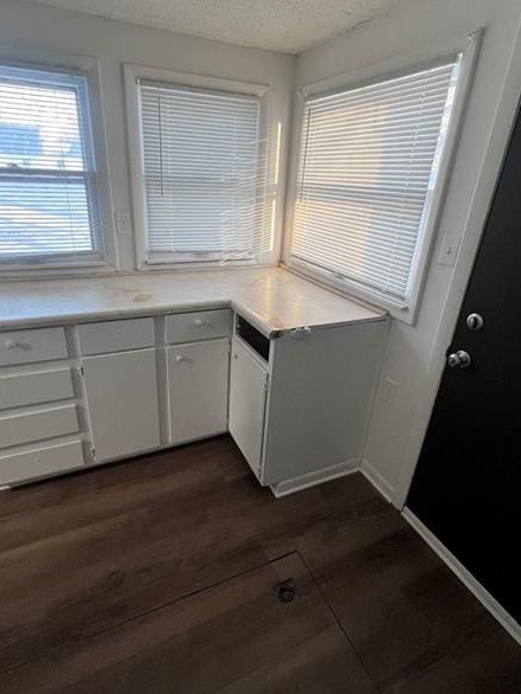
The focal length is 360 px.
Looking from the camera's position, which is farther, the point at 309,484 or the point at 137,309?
the point at 309,484

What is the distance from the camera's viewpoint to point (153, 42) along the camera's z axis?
177 cm

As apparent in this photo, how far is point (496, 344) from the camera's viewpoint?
54.0 inches

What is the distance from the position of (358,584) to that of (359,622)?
0.14m

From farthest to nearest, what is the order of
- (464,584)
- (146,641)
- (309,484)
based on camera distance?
1. (309,484)
2. (464,584)
3. (146,641)

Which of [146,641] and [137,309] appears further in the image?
[137,309]

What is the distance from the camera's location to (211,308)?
189 cm

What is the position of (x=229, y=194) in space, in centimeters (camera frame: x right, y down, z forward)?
(-21, -100, 227)

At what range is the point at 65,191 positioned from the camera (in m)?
1.90

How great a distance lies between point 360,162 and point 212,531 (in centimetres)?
196

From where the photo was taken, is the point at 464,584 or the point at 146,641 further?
the point at 464,584

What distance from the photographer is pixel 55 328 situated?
1605 mm

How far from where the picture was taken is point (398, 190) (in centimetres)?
163

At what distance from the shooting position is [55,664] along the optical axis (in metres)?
1.27

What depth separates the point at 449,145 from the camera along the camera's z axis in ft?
4.46

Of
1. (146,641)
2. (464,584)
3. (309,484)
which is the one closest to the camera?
(146,641)

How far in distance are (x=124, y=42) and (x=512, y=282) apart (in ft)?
6.97

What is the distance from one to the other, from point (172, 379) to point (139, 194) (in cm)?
110

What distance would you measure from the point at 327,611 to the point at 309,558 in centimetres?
21

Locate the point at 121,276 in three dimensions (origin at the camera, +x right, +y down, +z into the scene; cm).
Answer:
(-86, -45, 216)

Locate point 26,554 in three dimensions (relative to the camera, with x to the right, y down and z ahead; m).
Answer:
(-1.02, 0.90, 1.60)

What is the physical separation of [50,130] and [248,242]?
1.29 metres

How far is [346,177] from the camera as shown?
6.24 ft
